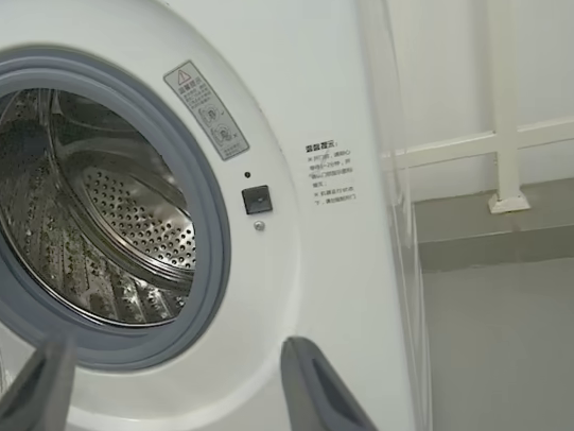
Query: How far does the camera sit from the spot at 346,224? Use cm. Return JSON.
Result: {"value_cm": 39.4}
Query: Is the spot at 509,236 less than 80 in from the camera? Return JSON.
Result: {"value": true}
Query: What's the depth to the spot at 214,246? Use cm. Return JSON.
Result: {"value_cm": 43.8}
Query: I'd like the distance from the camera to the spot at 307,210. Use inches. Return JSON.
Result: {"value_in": 15.6}
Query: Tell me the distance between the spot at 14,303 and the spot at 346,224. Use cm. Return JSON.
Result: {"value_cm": 37.2}
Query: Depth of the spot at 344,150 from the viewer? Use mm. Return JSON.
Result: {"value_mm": 373}
